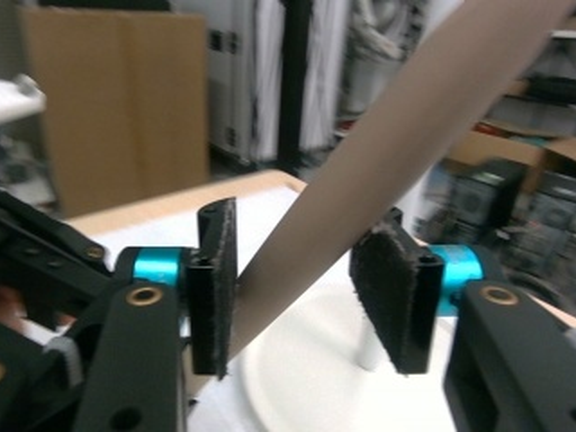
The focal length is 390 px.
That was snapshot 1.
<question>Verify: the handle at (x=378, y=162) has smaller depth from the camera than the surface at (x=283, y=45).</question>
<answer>Yes.</answer>
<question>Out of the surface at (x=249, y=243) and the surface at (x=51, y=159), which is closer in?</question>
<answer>The surface at (x=249, y=243).</answer>
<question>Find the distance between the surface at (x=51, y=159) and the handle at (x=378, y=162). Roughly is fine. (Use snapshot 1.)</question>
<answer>1.9m.</answer>
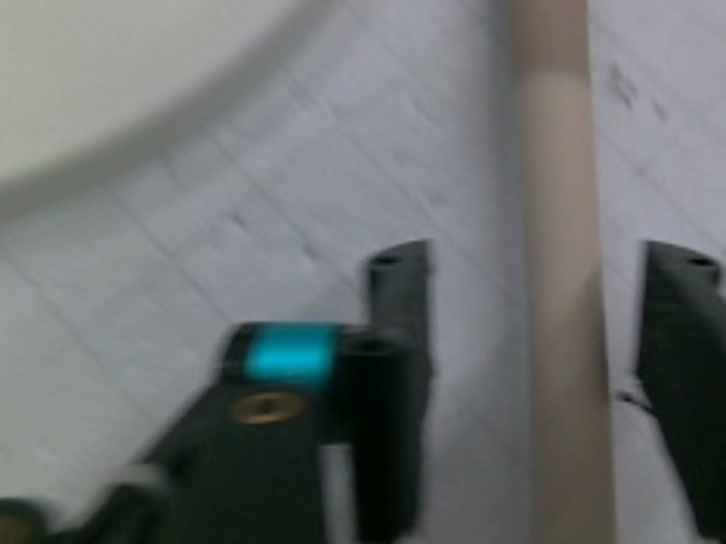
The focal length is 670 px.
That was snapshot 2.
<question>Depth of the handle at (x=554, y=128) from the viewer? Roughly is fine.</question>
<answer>0.1m.</answer>
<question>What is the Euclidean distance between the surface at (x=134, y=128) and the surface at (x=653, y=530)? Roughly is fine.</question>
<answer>0.1m.</answer>
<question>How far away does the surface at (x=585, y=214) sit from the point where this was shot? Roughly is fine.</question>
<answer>0.1m.</answer>
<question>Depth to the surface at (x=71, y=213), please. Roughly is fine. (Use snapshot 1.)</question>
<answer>1.7m.</answer>
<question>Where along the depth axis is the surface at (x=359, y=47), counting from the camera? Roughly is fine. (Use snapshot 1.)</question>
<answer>2.9m.</answer>
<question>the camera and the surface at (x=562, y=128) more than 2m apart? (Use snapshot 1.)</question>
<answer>Yes.</answer>
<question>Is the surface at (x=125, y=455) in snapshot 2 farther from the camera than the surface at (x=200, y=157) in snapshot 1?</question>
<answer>No.</answer>
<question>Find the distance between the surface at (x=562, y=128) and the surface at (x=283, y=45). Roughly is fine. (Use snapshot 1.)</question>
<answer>2.5m.</answer>
